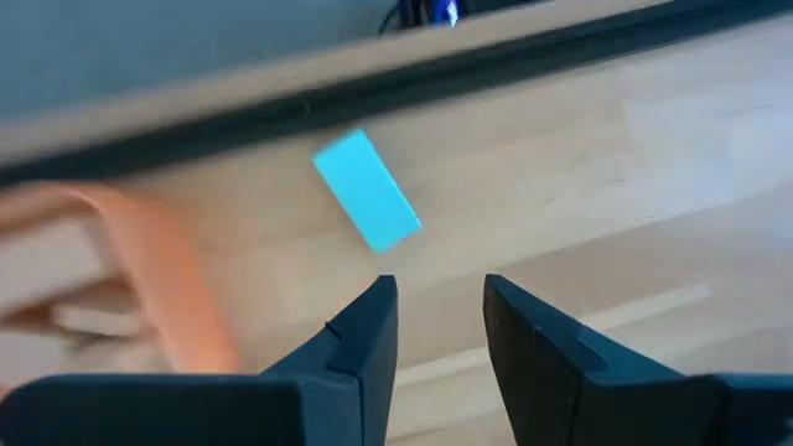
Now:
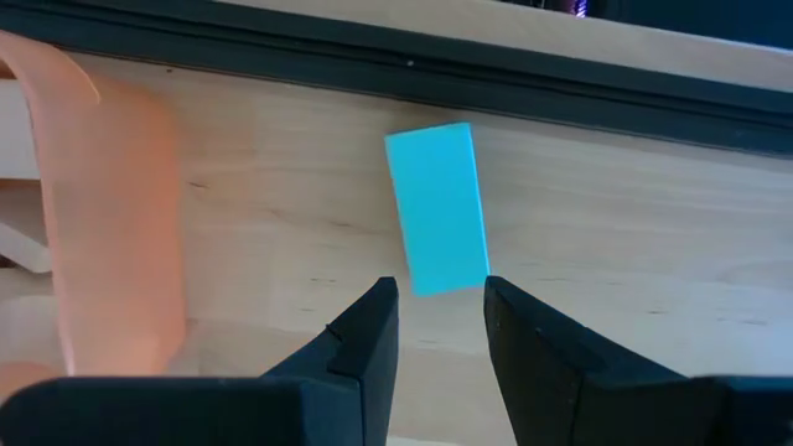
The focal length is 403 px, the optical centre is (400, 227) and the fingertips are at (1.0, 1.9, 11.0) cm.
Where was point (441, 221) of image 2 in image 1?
[370, 198]
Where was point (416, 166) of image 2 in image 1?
[339, 170]
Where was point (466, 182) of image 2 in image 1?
[376, 168]
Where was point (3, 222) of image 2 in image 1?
[96, 310]
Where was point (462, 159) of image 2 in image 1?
[369, 156]
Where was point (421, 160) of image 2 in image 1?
[341, 164]
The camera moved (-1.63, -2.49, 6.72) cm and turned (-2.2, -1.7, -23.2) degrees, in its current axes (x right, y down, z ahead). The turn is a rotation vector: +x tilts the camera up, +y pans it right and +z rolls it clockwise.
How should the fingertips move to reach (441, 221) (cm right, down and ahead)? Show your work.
Same point in image 1: (370, 198)
Lens distortion: small
Corrected for the turn = (370, 198) rotated by (2.2, 1.7, 23.2) degrees = (399, 176)
Shift in y = 176 - 221 = -45 px
Pixels from centre = 176 - 227 = -51 px
Depth = (focal length · move down - pixels from centre · move ahead) / shift = (403 · (-2.49) - (-51) · 6.72) / (-45) = (-1003.47 - (-342.72)) / (-45) = -660.75 / (-45) = 14.7 cm
Right of the camera = (x - centre x) · depth / focal length = (441 - 400) · 14.7 / 403 = 1.5 cm
Down from the camera = (y - centre y) · depth / focal length = (221 - 227) · 14.7 / 403 = -0.2 cm
From the fingertips = (right, down, depth) - fingertips = (1.5, -0.2, 14.7) - (1.0, 1.9, 11.0) = (0.5, -2.1, 3.7) cm
Would closing now pinch that exact spot? no
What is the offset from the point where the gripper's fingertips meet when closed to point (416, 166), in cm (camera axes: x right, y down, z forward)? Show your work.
Same point in image 1: (339, 170)
Lens distortion: small
Corrected for the turn = (339, 170) rotated by (2.2, 1.7, 23.2) degrees = (381, 138)
Shift in x = 381 - 416 = -35 px
Pixels from centre = 381 - 400 = -19 px
Depth = (focal length · move right - pixels from centre · move ahead) / shift = (403 · (-1.63) - (-19) · 6.72) / (-35) = (-656.89 - (-127.68)) / (-35) = -529.21 / (-35) = 15.1 cm
Right of the camera = (x - centre x) · depth / focal length = (416 - 400) · 15.1 / 403 = 0.6 cm
Down from the camera = (y - centre y) · depth / focal length = (166 - 227) · 15.1 / 403 = -2.3 cm
From the fingertips = (right, down, depth) - fingertips = (0.6, -2.3, 15.1) - (1.0, 1.9, 11.0) = (-0.4, -4.2, 4.1) cm
Would closing now pinch that exact spot? no
